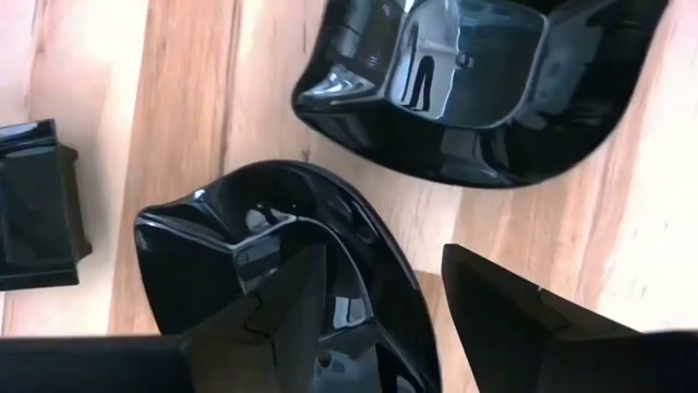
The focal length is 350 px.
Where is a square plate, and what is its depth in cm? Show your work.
Position in the image: (39, 207)
Endpoints: (45, 120), (45, 287)
Size in the image = 287 − 120 = 167 px
Physical size ≈ 6.4 cm
Distance from the camera = focal length × physical size / size in the image = 350 × 6.4 / 167 = 13.4 cm
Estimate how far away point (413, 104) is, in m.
0.11
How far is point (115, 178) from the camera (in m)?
0.15
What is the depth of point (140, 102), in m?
0.14
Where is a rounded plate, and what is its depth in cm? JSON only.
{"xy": [218, 262], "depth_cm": 12.2}
